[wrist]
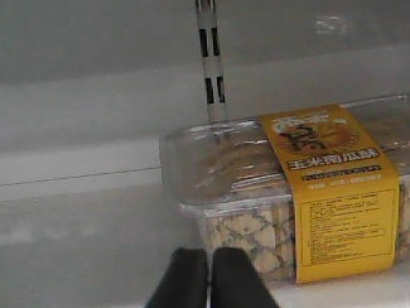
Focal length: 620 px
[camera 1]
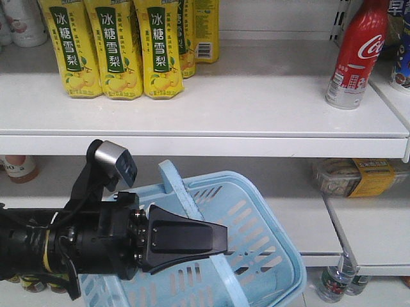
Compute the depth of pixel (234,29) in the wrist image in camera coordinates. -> 59.0 cm
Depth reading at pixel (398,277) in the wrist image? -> 46.8 cm
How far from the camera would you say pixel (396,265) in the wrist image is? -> 48.0 cm
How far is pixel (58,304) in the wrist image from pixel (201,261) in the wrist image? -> 41.5 cm
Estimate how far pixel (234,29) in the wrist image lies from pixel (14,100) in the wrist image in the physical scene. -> 22.9 cm
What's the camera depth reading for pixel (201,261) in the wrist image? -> 11.0 cm
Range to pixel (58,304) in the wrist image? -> 49.7 cm
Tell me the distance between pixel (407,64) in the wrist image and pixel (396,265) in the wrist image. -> 21.7 cm
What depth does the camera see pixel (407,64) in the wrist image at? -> 60.3 cm
